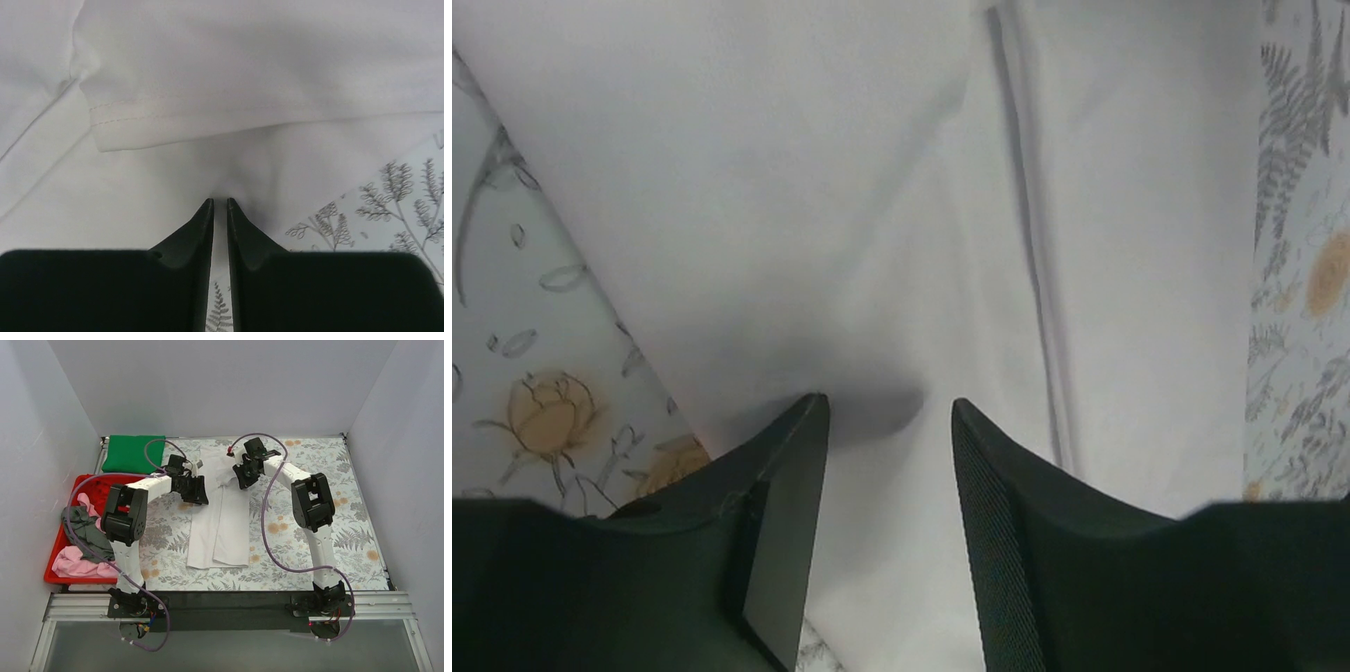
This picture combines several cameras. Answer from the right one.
Q1. Depth-wise, which is further back, the white cloth seen at x=803, y=210 or the surface at x=531, y=600?
A1. the white cloth seen at x=803, y=210

Q2. Let me know the depth of the surface at x=1120, y=121. No need to be exact.
A2. ~176 millimetres

Q3. Checking: how far is the surface at x=1173, y=294 from my camera right now? No need to be exact.
A3. ~213 millimetres

Q4. please estimate depth for the surface at x=1140, y=478
No need to be exact.
A4. ~243 millimetres

